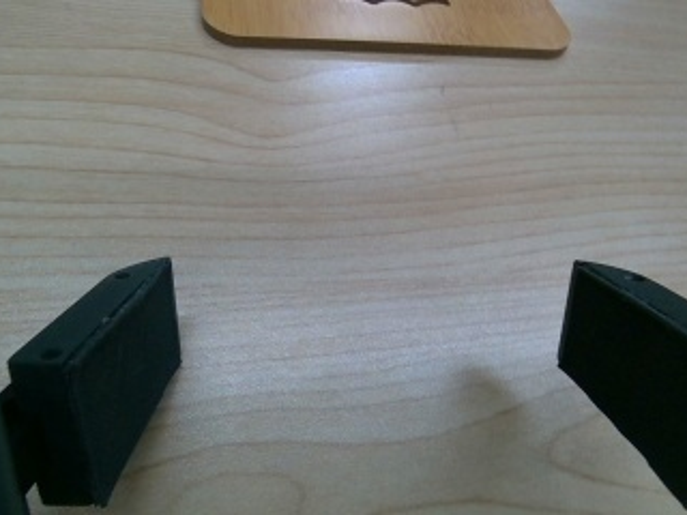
Prompt: What's farther from the viewpoint: the mat seen at (389, 26) or point (320, 192)?
Response: The mat seen at (389, 26)

Prompt: Compute the norm of the vector from point (50, 305) to the mat seen at (389, 26). Use centimeters. No need to be exact.
Response: 14 centimetres

Prompt: Quick one: depth of point (477, 374)? Use centimeters. No need to be exact.
Response: 11 centimetres

